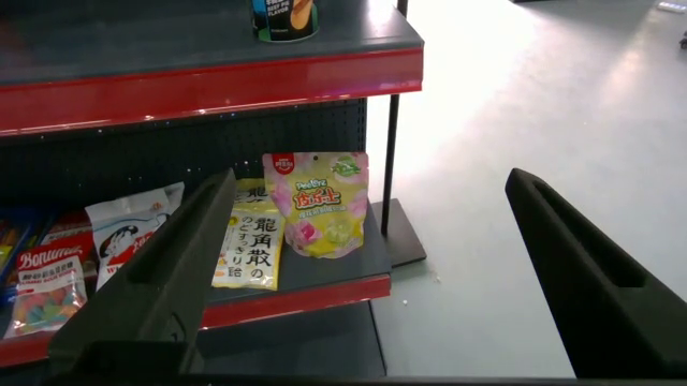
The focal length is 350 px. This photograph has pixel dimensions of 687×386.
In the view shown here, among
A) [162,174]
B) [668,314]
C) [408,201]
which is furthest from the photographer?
[408,201]

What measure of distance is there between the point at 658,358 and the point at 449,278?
1229mm

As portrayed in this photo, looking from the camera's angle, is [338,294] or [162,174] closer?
[338,294]

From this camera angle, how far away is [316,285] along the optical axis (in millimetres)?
625

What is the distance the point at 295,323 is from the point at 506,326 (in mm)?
661

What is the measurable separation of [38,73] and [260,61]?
0.19 metres

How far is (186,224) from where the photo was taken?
0.10 metres

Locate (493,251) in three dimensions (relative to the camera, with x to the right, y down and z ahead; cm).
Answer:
(55.1, 21.1, 130.6)

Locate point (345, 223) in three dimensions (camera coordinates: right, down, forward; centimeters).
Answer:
(0.2, 5.1, 62.0)

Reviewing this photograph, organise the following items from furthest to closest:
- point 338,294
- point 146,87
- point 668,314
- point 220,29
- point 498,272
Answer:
point 498,272 → point 338,294 → point 220,29 → point 146,87 → point 668,314

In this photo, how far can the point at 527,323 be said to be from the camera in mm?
1122

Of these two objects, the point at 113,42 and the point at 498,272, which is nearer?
the point at 113,42

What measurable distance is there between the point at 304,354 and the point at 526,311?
0.73m

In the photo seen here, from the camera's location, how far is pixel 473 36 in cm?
255.5

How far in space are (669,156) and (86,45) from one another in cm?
225.9

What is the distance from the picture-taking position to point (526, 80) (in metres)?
2.14

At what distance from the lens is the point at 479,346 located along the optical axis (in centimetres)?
106.8

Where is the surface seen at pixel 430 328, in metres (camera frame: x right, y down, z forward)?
(0.271, 0.419, 1.104)

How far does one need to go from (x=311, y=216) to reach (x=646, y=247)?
141.5 cm

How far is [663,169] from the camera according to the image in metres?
1.63

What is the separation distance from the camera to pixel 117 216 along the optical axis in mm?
669

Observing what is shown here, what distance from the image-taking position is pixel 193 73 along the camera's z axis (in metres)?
0.30

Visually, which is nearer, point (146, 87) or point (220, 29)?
point (146, 87)
